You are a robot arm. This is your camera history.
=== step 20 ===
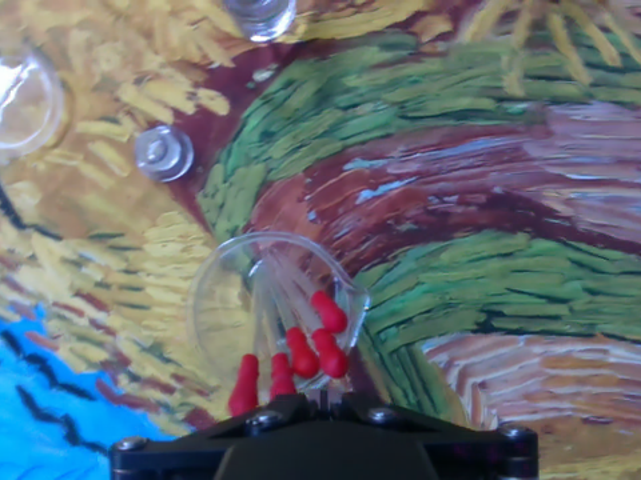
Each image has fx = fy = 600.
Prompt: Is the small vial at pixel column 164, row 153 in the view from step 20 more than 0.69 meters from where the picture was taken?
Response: No

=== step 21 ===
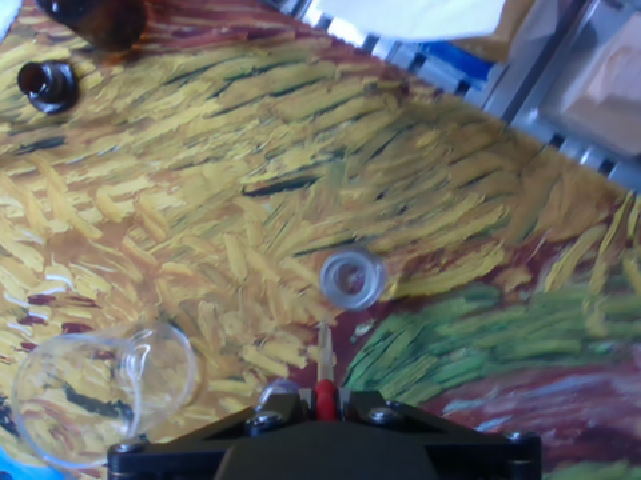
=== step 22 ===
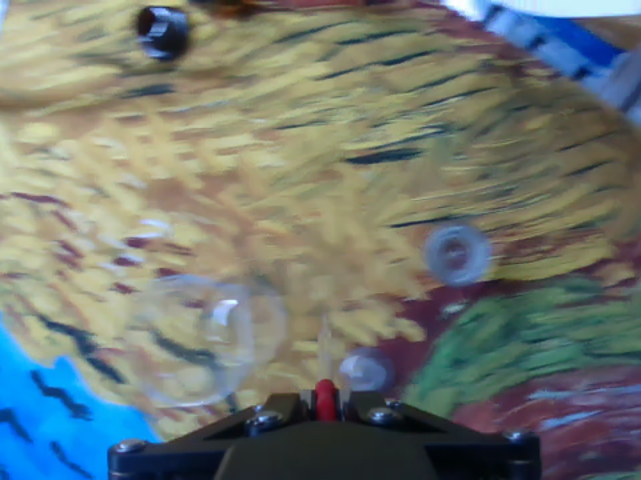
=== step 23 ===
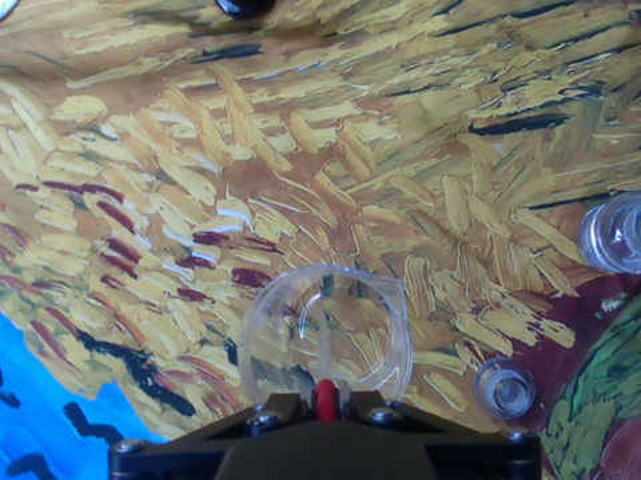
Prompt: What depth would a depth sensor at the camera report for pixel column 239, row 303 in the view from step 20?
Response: 0.411 meters

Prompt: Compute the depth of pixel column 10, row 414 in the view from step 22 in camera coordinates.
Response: 0.539 meters

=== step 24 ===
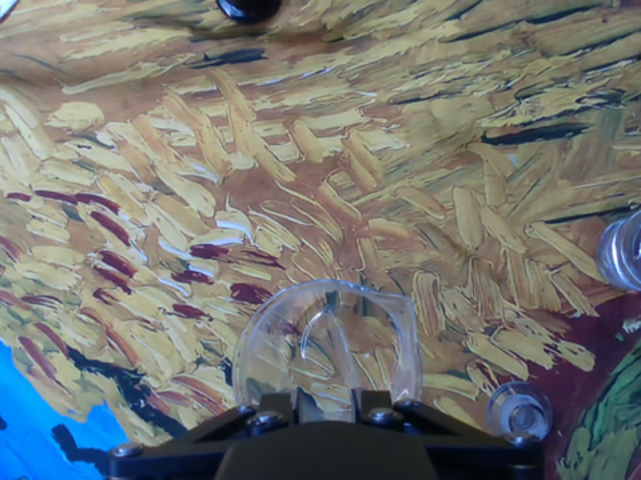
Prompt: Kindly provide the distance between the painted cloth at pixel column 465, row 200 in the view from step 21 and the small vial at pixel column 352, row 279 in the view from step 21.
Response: 0.116 meters

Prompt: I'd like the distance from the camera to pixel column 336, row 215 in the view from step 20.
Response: 0.407 meters

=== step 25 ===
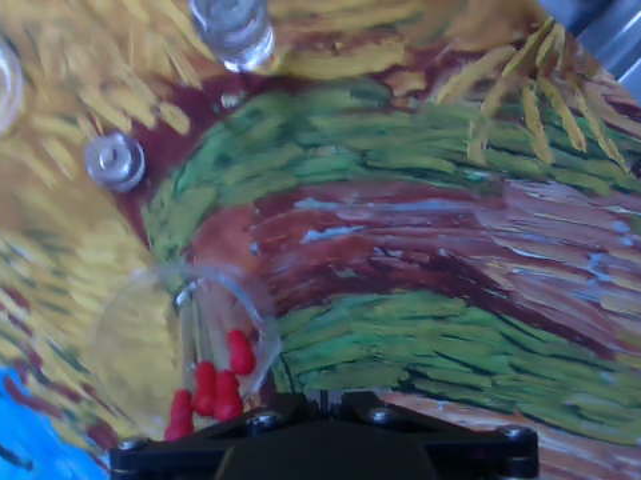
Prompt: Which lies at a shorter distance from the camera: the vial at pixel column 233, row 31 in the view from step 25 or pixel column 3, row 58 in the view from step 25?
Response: The vial at pixel column 233, row 31 in the view from step 25

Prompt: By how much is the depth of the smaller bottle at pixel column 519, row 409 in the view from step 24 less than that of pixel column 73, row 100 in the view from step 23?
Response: 0.073 meters

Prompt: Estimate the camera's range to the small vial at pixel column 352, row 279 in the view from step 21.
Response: 0.398 meters

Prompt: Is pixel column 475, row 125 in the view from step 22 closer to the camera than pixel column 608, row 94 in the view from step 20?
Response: No

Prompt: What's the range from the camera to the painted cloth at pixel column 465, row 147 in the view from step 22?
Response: 0.467 meters

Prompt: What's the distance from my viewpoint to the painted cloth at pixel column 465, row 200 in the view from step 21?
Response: 0.451 meters

